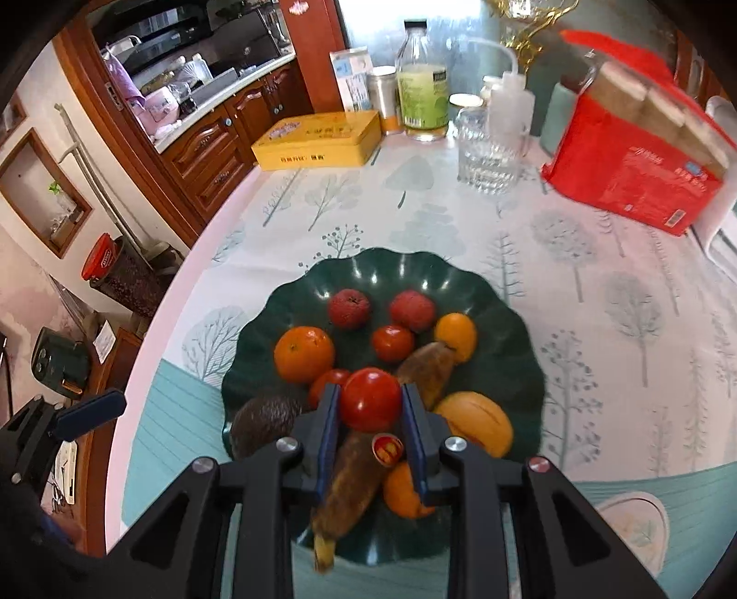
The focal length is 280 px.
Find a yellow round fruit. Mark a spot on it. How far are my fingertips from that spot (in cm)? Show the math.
Where the fingertips would meet: pixel (372, 394), depth ≈ 12.9 cm
Yellow round fruit: pixel (456, 329), depth ≈ 18.9 cm
Forward = object depth - fingertip depth = 18.9 - 12.9 = 6.0 cm
Right of the fingertips ≈ 5.9 cm
Down from the fingertips ≈ -2.8 cm
Distance = √(forward² + right² + down²) = √(6.0² + 5.9² + (-2.8)²) = 8.9 cm
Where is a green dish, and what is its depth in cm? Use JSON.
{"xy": [502, 369], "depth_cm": 18.8}
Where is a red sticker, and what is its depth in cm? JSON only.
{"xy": [387, 448], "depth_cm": 15.5}
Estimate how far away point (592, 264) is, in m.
0.23
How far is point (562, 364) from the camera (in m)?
0.19
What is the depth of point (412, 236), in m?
0.27
